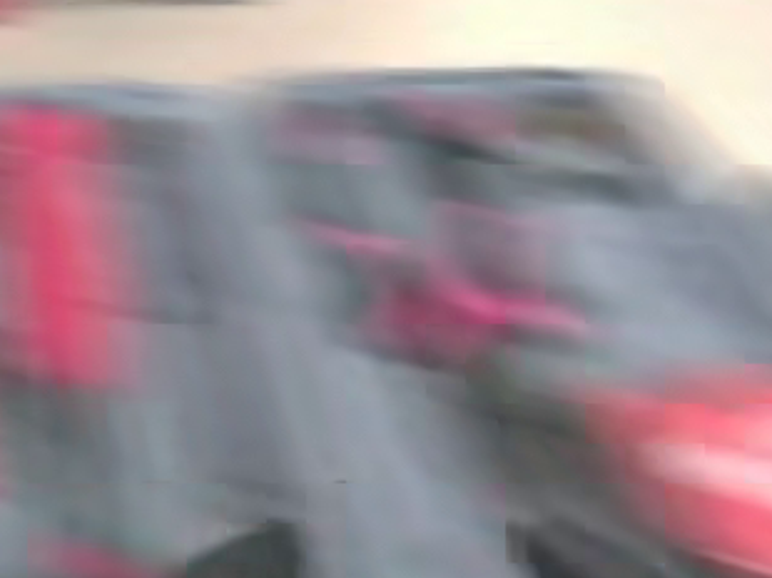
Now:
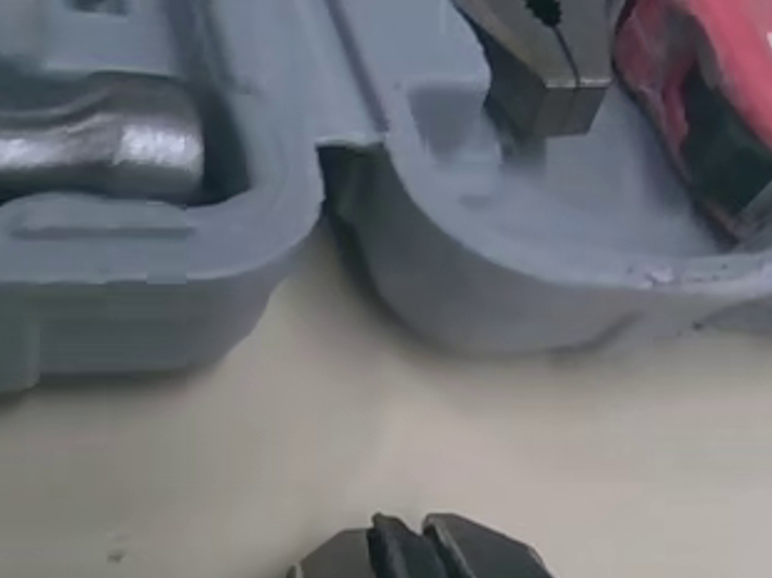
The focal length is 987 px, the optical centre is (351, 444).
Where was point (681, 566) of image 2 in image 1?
out of view
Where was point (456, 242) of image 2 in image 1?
out of view
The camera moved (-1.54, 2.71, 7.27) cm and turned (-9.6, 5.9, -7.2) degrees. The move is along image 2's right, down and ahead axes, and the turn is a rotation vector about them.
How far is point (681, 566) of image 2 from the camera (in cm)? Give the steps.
In image 1: out of view, so can't triangulate
Estimated depth: about 11.3 cm
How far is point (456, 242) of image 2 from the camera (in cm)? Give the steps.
In image 1: out of view, so can't triangulate
Estimated depth: about 9.9 cm
